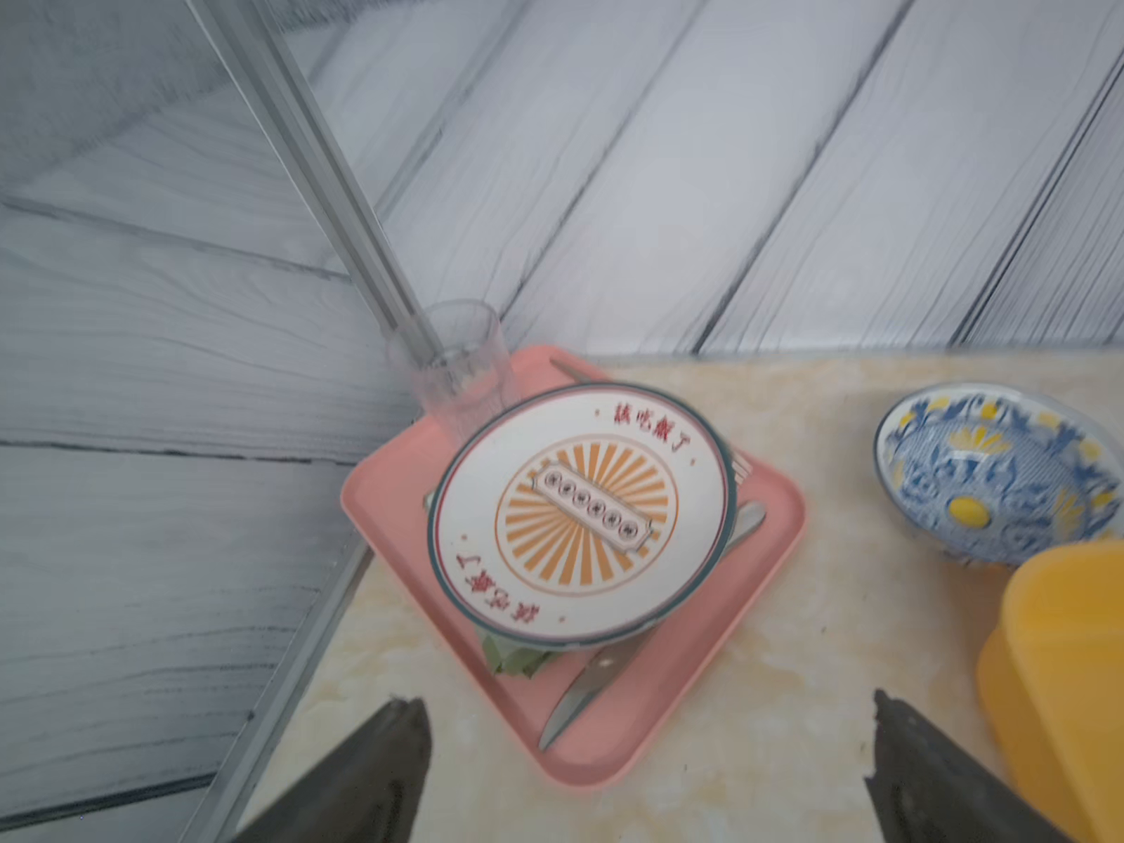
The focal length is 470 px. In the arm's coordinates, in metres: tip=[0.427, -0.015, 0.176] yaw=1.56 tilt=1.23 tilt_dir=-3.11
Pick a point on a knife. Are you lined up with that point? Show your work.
Knife: pixel (585, 697)
Going straight down, the gripper lands at: (665, 821)
Offset right in the image ≈ -0.039 m
Offset up in the image ≈ 0.049 m
Image right, in the arm's axes = (cos(yaw), sin(yaw)) = (cos(1.56), sin(1.56)) = (0.011, 1.000)
Image up, in the arm's axes = (-sin(yaw), cos(yaw)) = (-1.000, 0.011)
Move = offset right × image right + offset up × image up = -0.039 × (0.011, 1.000) + 0.049 × (-1.000, 0.011) = (-0.049, -0.038) m
New position = tip + move = (0.427, -0.015) + (-0.049, -0.038) = (0.378, -0.053) m
Length of the move = √((-0.049)² + (-0.038)²) = 0.062 m
Lined up (within 0.02 m)? 0.062 ≥ 0.02, so no
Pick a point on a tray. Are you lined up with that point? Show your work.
Tray: pixel (384, 503)
Going straight down, the gripper lands at: (665, 821)
Offset right in the image ≈ -0.200 m
Offset up in the image ≈ 0.182 m
Image right, in the arm's axes = (cos(yaw), sin(yaw)) = (cos(1.56), sin(1.56)) = (0.011, 1.000)
Image up, in the arm's axes = (-sin(yaw), cos(yaw)) = (-1.000, 0.011)
Move = offset right × image right + offset up × image up = -0.200 × (0.011, 1.000) + 0.182 × (-1.000, 0.011) = (-0.184, -0.198) m
New position = tip + move = (0.427, -0.015) + (-0.184, -0.198) = (0.243, -0.213) m
Length of the move = √((-0.184)² + (-0.198)²) = 0.270 m
Lined up (within 0.02 m)? 0.270 ≥ 0.02, so no
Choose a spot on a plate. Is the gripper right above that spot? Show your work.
Plate: pixel (581, 511)
Going straight down, the gripper lands at: (665, 821)
Offset right in the image ≈ -0.044 m
Offset up in the image ≈ 0.148 m
Image right, in the arm's axes = (cos(yaw), sin(yaw)) = (cos(1.56), sin(1.56)) = (0.011, 1.000)
Image up, in the arm's axes = (-sin(yaw), cos(yaw)) = (-1.000, 0.011)
Move = offset right × image right + offset up × image up = -0.044 × (0.011, 1.000) + 0.148 × (-1.000, 0.011) = (-0.148, -0.042) m
New position = tip + move = (0.427, -0.015) + (-0.148, -0.042) = (0.279, -0.057) m
Length of the move = √((-0.148)² + (-0.042)²) = 0.154 m
Lined up (within 0.02 m)? 0.154 ≥ 0.02, so no
